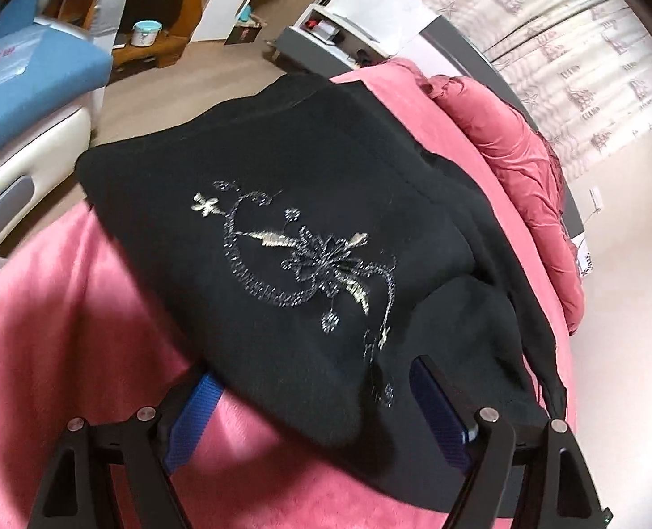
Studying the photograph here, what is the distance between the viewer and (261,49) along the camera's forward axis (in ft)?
4.178

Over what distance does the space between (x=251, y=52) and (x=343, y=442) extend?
1736 mm

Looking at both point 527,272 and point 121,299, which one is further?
point 527,272

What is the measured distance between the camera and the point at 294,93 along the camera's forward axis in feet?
0.769

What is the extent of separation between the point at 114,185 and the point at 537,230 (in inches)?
53.15

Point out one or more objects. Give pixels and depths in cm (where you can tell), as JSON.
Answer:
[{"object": "pink blanket", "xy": [77, 325]}, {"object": "black pants", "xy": [277, 236], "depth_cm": 12.8}]

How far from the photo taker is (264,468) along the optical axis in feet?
0.321

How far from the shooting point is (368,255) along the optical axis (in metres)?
0.151

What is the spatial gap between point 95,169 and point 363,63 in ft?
5.241

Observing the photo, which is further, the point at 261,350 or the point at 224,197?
the point at 224,197

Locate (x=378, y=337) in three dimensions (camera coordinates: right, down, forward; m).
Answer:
(0.028, 0.038, 0.139)

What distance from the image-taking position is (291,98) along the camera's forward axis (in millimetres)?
227

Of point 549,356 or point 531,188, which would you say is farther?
point 531,188

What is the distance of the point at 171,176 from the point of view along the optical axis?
115 mm

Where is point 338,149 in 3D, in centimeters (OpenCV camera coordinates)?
(1.0, -8.9, 20.1)

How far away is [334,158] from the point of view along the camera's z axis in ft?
0.627

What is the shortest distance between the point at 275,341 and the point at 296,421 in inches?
1.36

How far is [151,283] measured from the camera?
102 millimetres
